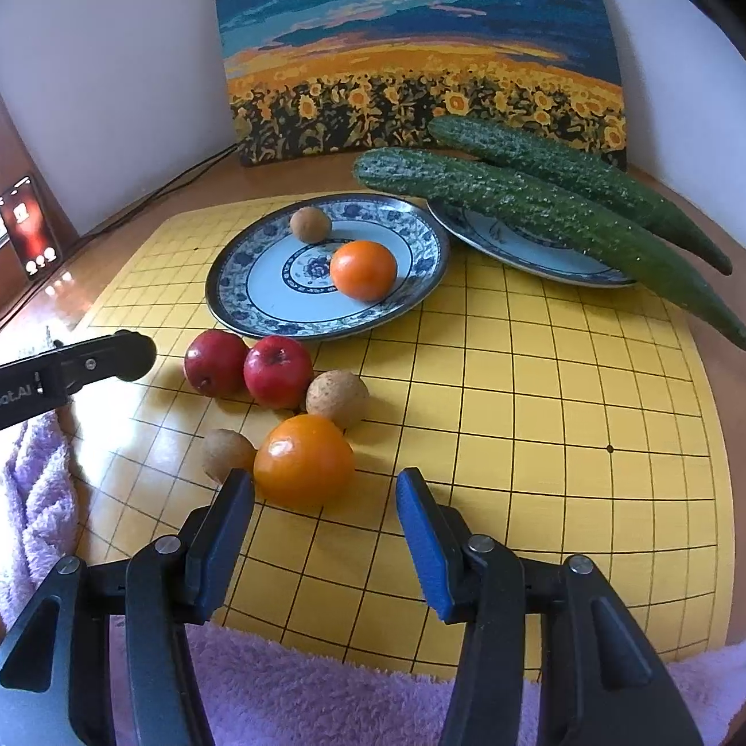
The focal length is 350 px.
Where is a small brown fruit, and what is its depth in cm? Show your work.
Position in the image: (337, 395)
Edges: (311, 383), (365, 410)
Apparent size = √((365 - 311)² + (410 - 383)²) = 60 px
Actual size ≈ 2.3 cm
Depth = focal length × actual size / apparent size = 350 × 2.3 / 60 = 13.4 cm
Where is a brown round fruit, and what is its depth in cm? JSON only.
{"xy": [311, 226], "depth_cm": 20.9}
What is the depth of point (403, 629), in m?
0.097
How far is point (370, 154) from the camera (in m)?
0.201
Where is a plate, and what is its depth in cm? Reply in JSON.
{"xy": [269, 283], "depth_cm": 20.7}
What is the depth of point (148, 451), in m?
0.160
